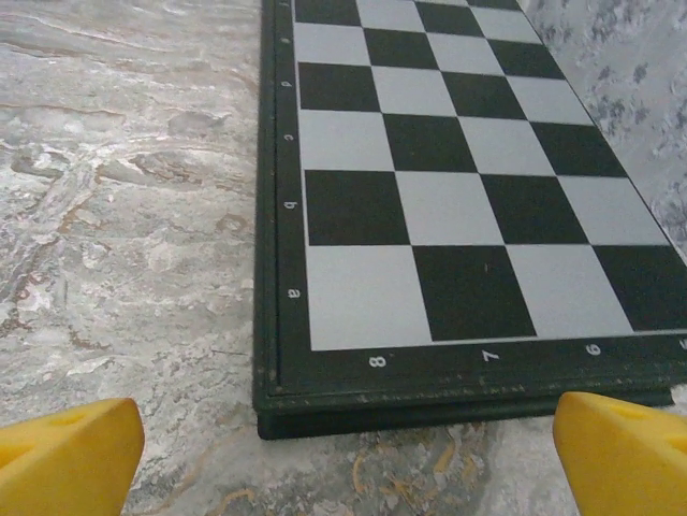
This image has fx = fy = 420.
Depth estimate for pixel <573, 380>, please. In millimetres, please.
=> 145 millimeters
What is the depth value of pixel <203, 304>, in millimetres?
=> 182 millimeters
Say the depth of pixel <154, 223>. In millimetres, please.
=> 202 millimeters
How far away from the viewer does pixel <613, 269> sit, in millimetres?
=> 171 millimeters
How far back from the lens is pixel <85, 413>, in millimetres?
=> 83 millimeters
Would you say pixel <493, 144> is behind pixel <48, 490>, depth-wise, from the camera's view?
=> Yep
